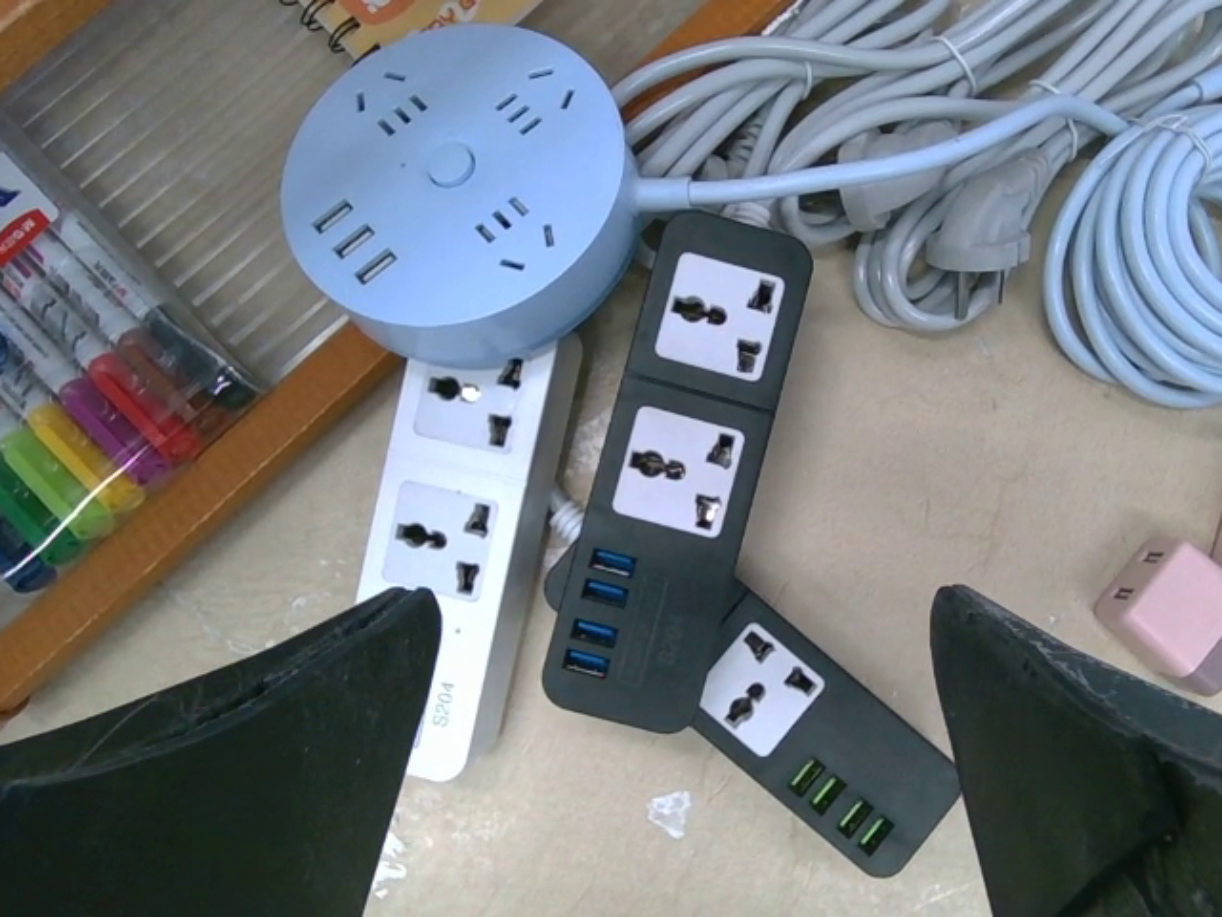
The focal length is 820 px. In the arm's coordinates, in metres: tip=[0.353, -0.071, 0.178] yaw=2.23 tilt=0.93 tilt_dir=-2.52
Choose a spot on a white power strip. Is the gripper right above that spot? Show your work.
White power strip: at (478, 428)
Spot straight below the gripper: (678, 582)
Gap right in the picture: about -0.066 m
Gap up in the picture: about 0.049 m
Picture right, in the arm's axes = (cos(yaw), sin(yaw)) = (cos(2.23), sin(2.23)) = (-0.612, 0.790)
Picture up, in the arm's axes = (-sin(yaw), cos(yaw)) = (-0.790, -0.612)
Move = gap right * picture right + gap up * picture up = -0.066 * (-0.612, 0.790) + 0.049 * (-0.790, -0.612) = (0.002, -0.082) m
Goal = tip + move = (0.353, -0.071) + (0.002, -0.082) = (0.355, -0.153) m
Length of the move = sqrt(0.002^2 + (-0.082)^2) = 0.082 m
Lined up (within 0.02 m)? 0.082 >= 0.02, so no
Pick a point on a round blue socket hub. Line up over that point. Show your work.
Round blue socket hub: at (457, 190)
Spot straight below the gripper: (678, 582)
Gap right in the picture: about -0.068 m
Gap up in the picture: about 0.117 m
Picture right, in the arm's axes = (cos(yaw), sin(yaw)) = (cos(2.23), sin(2.23)) = (-0.612, 0.790)
Picture up, in the arm's axes = (-sin(yaw), cos(yaw)) = (-0.790, -0.612)
Move = gap right * picture right + gap up * picture up = -0.068 * (-0.612, 0.790) + 0.117 * (-0.790, -0.612) = (-0.051, -0.125) m
Goal = tip + move = (0.353, -0.071) + (-0.051, -0.125) = (0.302, -0.196) m
Length of the move = sqrt((-0.051)^2 + (-0.125)^2) = 0.135 m
Already lined up (within 0.02 m)? 0.135 >= 0.02, so no
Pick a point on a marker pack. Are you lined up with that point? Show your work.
Marker pack: at (73, 386)
Spot straight below the gripper: (678, 582)
Gap right in the picture: about -0.200 m
Gap up in the picture: about 0.062 m
Picture right, in the arm's axes = (cos(yaw), sin(yaw)) = (cos(2.23), sin(2.23)) = (-0.612, 0.790)
Picture up, in the arm's axes = (-sin(yaw), cos(yaw)) = (-0.790, -0.612)
Move = gap right * picture right + gap up * picture up = -0.200 * (-0.612, 0.790) + 0.062 * (-0.790, -0.612) = (0.073, -0.196) m
Goal = tip + move = (0.353, -0.071) + (0.073, -0.196) = (0.426, -0.267) m
Length of the move = sqrt(0.073^2 + (-0.196)^2) = 0.209 m
Lined up (within 0.02 m)? 0.209 >= 0.02, so no
